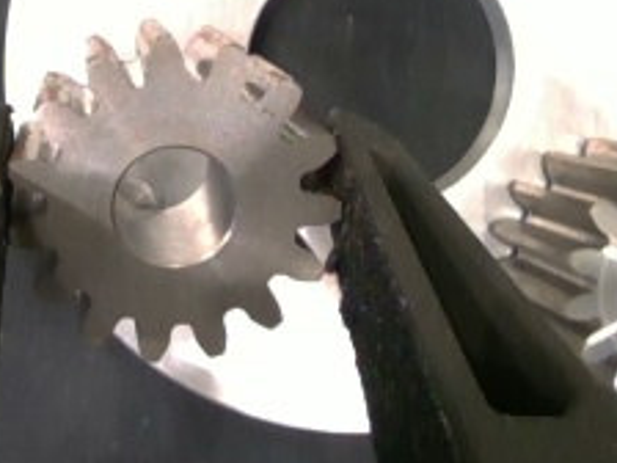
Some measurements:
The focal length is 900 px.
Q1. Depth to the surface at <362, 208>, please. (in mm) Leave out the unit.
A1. 107

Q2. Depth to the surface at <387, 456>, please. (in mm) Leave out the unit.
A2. 102

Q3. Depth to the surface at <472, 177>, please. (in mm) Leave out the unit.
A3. 184

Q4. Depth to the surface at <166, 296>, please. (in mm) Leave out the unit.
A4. 112

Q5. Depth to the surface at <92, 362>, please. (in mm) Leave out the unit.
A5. 175

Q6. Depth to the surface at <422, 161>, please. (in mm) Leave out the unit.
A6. 184

